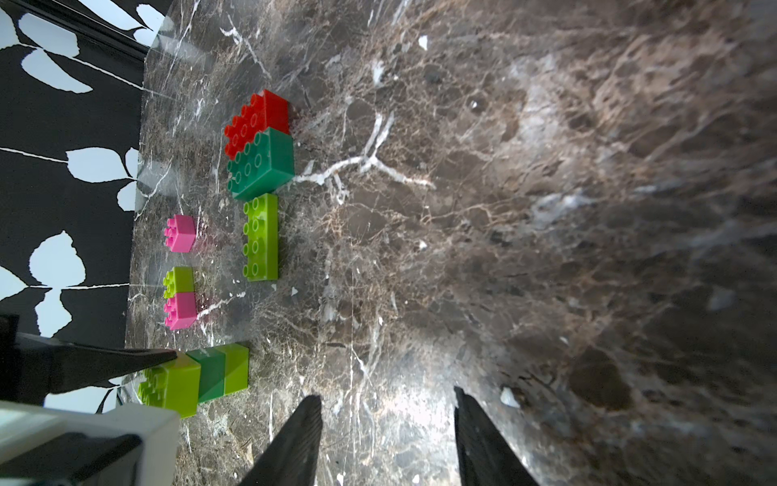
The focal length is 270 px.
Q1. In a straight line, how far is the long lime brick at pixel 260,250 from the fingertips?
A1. 6.2 inches.

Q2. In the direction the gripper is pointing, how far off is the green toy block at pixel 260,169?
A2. 5.6 inches.

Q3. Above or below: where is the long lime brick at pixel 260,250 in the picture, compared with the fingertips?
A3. Above.

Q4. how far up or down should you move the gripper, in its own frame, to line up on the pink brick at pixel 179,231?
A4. Down 1.6 inches.

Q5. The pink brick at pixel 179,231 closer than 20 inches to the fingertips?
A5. Yep.

